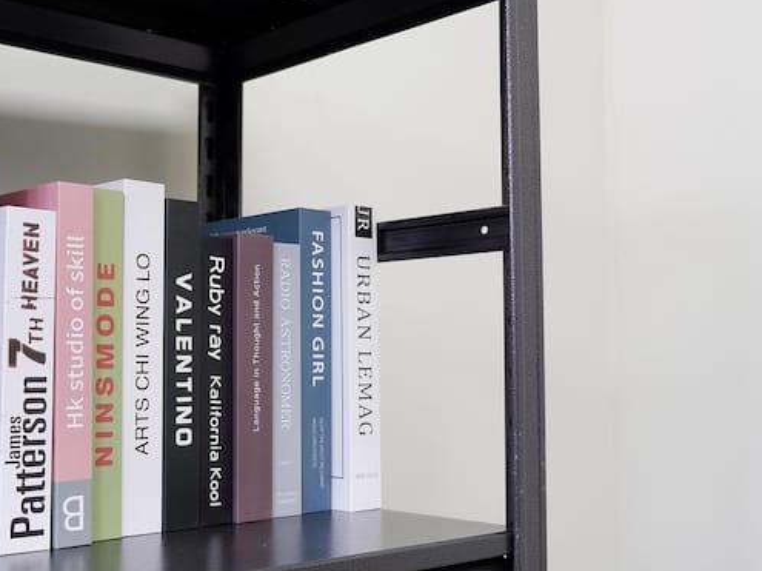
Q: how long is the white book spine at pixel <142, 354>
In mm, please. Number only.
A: 238
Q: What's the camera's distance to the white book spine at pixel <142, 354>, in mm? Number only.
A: 1140
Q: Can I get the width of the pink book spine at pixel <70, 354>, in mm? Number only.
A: 24
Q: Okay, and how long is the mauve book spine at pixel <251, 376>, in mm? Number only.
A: 204
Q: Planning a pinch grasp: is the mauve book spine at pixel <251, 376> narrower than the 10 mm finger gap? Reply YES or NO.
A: NO
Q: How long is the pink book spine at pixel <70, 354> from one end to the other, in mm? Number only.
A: 237
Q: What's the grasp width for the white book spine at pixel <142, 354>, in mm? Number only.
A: 25
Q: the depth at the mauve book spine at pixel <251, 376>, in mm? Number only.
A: 1201
